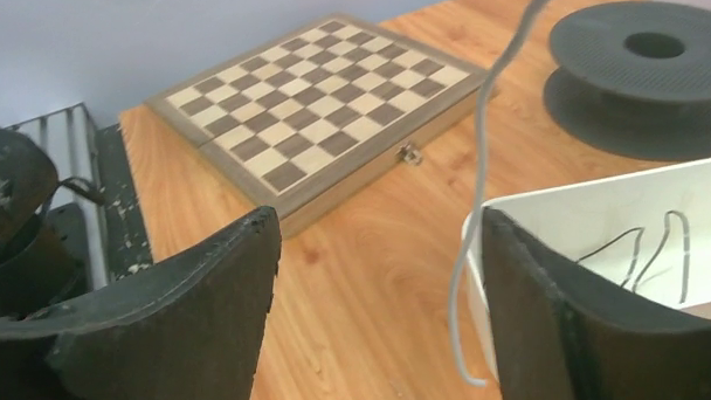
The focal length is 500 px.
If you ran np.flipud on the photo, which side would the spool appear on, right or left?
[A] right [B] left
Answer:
A
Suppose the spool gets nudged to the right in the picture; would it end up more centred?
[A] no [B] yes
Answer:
A
